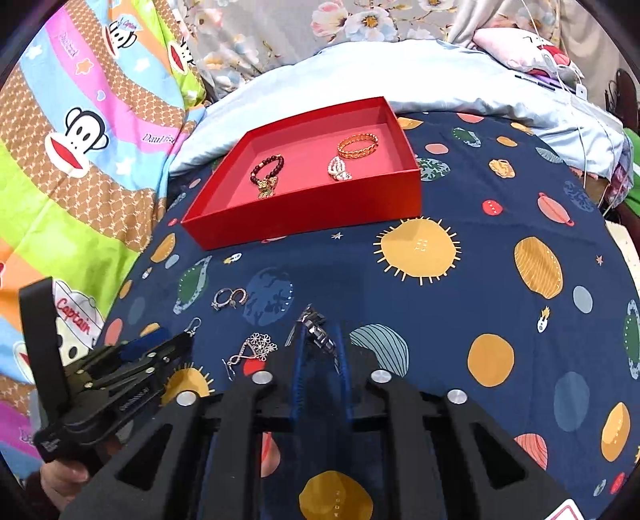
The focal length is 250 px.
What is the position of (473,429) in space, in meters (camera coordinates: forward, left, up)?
(0.051, -0.045, -0.047)

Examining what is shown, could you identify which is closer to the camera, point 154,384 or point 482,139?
point 154,384

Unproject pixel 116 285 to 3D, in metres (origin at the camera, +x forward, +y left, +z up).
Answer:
(0.349, 0.386, -0.030)

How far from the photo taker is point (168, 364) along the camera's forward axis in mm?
163

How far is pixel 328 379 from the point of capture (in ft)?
0.502

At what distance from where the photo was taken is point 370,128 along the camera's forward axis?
34.1 centimetres

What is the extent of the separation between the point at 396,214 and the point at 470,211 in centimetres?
7.2

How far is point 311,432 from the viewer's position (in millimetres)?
134

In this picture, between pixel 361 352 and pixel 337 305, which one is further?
pixel 337 305

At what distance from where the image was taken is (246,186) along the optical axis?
0.337m

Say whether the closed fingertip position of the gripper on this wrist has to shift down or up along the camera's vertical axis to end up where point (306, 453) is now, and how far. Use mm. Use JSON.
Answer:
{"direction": "down", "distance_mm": 80}

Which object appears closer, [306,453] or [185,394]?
[185,394]

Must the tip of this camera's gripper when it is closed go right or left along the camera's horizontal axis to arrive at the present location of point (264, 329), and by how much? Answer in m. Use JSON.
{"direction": "left", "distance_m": 0.047}

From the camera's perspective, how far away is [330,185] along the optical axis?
0.187m

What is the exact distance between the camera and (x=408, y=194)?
0.608 feet

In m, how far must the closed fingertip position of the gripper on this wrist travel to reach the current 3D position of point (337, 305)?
0.056

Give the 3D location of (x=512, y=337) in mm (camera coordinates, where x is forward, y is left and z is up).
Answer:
(125, -128, -45)

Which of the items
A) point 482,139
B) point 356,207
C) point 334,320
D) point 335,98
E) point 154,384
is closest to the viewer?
point 154,384

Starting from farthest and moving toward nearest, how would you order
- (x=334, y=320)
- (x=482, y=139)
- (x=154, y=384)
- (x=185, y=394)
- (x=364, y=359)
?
(x=482, y=139) > (x=334, y=320) > (x=154, y=384) > (x=364, y=359) > (x=185, y=394)

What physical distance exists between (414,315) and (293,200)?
0.132m

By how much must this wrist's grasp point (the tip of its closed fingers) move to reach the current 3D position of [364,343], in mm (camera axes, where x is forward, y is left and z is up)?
(31, -28, -13)

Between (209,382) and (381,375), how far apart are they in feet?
0.522

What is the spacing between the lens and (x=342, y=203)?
0.657ft

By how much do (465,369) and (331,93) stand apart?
527 mm

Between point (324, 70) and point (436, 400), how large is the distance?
944 millimetres

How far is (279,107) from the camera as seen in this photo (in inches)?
17.83
